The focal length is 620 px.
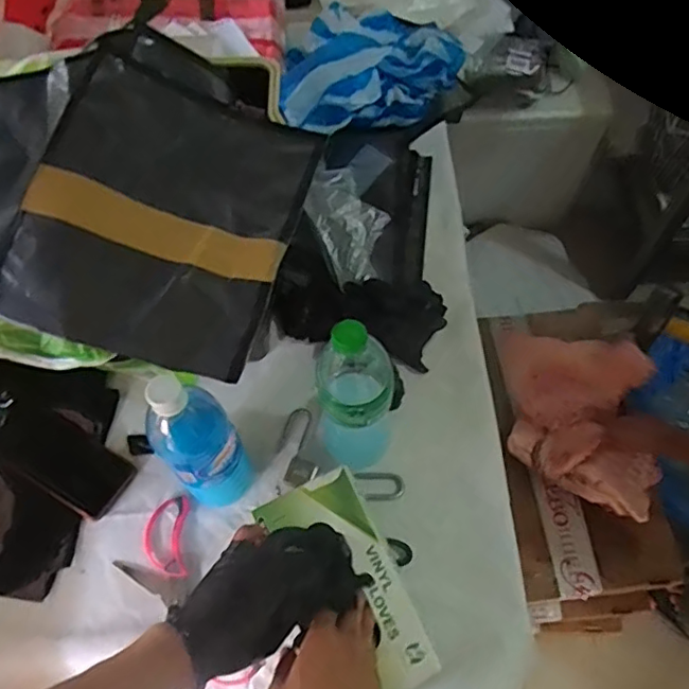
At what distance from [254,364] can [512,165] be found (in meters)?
1.03

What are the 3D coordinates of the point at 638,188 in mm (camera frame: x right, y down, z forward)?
(718, -381, 1510)

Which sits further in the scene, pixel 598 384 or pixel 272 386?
pixel 598 384

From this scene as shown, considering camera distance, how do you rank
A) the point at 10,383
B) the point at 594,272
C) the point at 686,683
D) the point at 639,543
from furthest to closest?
the point at 594,272 → the point at 686,683 → the point at 639,543 → the point at 10,383

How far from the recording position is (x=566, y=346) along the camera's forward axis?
1.06 meters

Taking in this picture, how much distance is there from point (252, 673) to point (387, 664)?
6.37 inches

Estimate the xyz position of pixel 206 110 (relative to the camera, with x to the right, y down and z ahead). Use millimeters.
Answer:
(-144, -243, 647)

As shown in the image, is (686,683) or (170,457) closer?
(170,457)

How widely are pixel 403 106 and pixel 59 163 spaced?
0.56 meters

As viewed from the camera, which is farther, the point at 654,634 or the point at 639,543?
the point at 654,634

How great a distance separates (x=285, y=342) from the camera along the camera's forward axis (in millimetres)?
836

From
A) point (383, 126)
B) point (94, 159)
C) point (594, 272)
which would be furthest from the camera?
point (594, 272)

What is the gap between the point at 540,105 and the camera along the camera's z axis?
1416mm

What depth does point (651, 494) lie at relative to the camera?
1.09 metres

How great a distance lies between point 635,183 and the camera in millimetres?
1517

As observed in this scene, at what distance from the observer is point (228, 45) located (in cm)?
89.6

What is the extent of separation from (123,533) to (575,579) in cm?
77.4

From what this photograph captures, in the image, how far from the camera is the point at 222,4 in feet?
3.12

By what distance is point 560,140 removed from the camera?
150.8cm

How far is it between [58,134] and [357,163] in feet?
1.49

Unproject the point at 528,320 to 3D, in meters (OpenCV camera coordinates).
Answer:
(0.397, -0.051, 1.333)

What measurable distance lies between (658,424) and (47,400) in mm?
934

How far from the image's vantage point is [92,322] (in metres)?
0.55
